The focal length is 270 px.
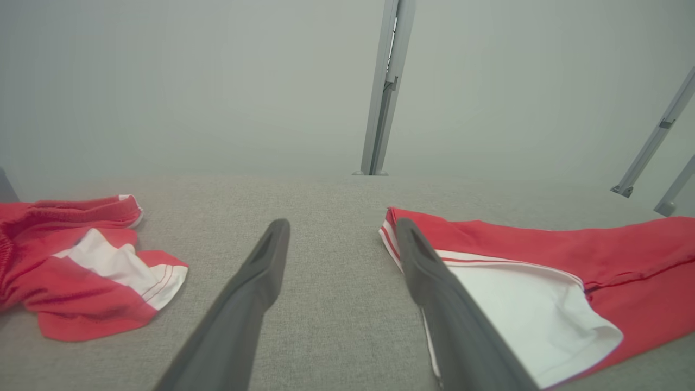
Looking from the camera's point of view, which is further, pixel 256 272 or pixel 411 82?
pixel 411 82

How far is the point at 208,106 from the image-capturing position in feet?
2.010

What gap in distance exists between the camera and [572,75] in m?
0.713

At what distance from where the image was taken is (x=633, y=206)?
0.502 metres

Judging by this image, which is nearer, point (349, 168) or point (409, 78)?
point (409, 78)

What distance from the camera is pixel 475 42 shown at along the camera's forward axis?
64.1 cm

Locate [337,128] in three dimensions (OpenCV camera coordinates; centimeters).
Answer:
(-2.7, -21.2, 69.6)

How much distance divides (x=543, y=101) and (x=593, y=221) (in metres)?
0.496

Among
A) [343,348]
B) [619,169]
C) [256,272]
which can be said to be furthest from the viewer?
[619,169]

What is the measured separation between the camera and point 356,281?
0.236 m

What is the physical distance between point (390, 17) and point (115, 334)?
71.6 centimetres

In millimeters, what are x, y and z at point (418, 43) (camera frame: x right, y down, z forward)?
(171, -399, 629)

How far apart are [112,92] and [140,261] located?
0.590m

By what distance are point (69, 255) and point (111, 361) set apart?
0.094m

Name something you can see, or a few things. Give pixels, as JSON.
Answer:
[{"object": "garment", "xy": [624, 255]}]

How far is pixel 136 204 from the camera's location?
262 millimetres

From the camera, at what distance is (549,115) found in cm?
76.8

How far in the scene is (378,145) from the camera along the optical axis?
0.749m
